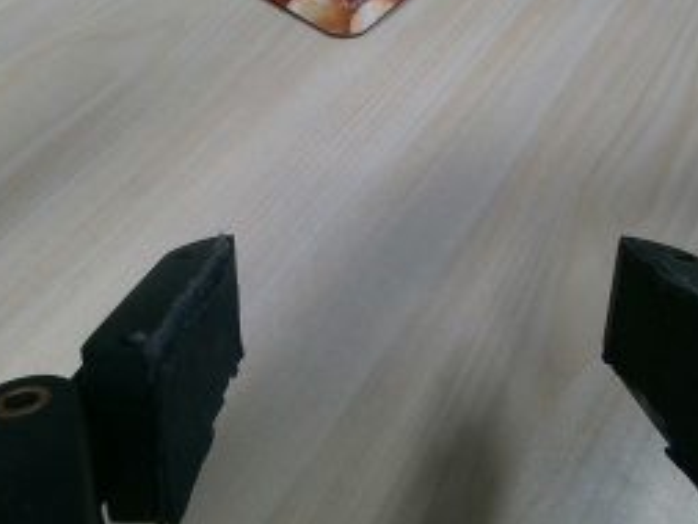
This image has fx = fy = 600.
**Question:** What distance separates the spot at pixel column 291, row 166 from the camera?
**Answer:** approximately 17.4 centimeters

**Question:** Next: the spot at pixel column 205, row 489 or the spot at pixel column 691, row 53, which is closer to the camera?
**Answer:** the spot at pixel column 205, row 489

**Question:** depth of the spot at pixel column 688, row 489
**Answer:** approximately 12.7 centimeters

